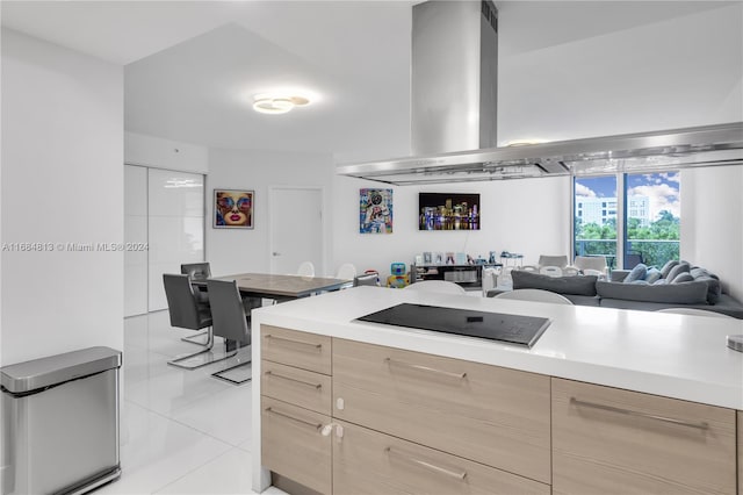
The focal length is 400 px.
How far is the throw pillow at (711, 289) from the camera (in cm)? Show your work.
Endpoints: (700, 277), (715, 304)
Actual span ≈ 27.3 cm
Apparent span = √((715 - 700)² + (304 - 277)²) = 31 px
Depth = focal length · actual span / apparent span = 400 · 27.3 / 31 = 352.3 cm
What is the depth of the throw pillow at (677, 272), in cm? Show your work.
Endpoints: (665, 277), (690, 265)
Actual span ≈ 32.5 cm
Apparent span = √((690 - 665)² + (277 - 265)²) = 28 px
Depth = focal length · actual span / apparent span = 400 · 32.5 / 28 = 464.3 cm
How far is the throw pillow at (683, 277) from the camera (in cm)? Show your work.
Endpoints: (671, 281), (694, 278)
Actual span ≈ 22.9 cm
Apparent span = √((694 - 671)² + (281 - 278)²) = 23 px
Depth = focal length · actual span / apparent span = 400 · 22.9 / 23 = 398.3 cm
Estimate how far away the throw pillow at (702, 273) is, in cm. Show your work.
Endpoints: (690, 274), (716, 275)
Actual span ≈ 28.4 cm
Apparent span = √((716 - 690)² + (275 - 274)²) = 26 px
Depth = focal length · actual span / apparent span = 400 · 28.4 / 26 = 436.9 cm
